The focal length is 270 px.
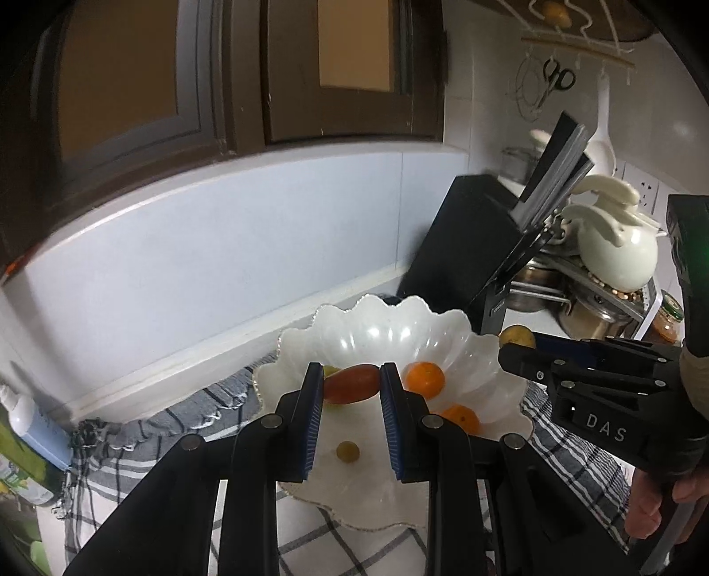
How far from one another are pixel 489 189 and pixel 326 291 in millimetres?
260

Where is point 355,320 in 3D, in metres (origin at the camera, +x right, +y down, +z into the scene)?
(0.005, 0.024, 0.351)

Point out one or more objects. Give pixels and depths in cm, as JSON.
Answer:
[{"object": "white scalloped bowl", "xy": [390, 328], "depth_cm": 35.6}, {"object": "red grape tomato", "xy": [351, 384], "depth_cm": 11.6}]

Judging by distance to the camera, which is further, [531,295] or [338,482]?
[531,295]

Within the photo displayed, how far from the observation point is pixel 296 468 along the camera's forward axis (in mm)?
61

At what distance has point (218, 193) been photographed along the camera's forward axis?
9.27 inches

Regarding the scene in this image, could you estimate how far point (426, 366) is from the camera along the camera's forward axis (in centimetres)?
29.8

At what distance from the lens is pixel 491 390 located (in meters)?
0.271

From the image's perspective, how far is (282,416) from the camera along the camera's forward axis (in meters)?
0.078

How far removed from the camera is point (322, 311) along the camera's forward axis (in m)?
0.338

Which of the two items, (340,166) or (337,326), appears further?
(337,326)

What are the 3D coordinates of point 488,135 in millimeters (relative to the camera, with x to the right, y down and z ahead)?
(273, -329, 419)

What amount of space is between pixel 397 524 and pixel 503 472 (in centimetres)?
15.7

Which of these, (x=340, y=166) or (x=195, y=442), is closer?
(x=195, y=442)

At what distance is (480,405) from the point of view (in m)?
0.270

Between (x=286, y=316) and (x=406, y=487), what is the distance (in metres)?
0.258

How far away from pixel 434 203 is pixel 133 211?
44.2cm

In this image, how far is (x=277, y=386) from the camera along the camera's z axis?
270mm
